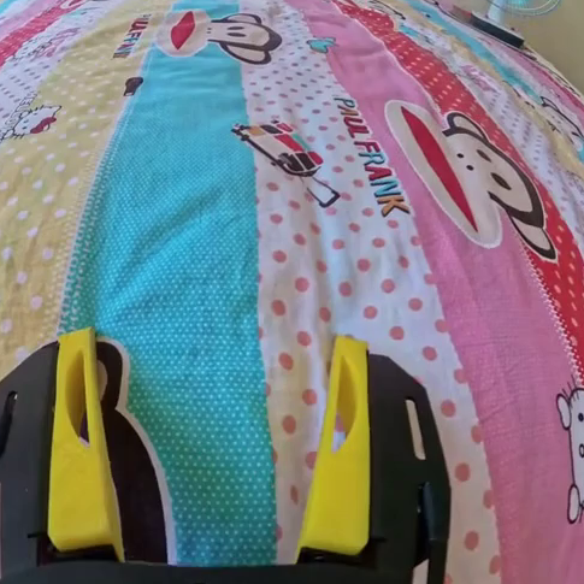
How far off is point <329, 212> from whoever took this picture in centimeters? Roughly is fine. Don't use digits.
Twenty-three centimetres
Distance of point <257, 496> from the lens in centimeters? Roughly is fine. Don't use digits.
Twelve centimetres
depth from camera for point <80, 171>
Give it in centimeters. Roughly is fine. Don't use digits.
Twenty-one centimetres
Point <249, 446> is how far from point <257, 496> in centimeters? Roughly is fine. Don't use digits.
Two centimetres
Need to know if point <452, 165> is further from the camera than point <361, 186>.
Yes
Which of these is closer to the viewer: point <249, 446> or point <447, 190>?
Point <249, 446>
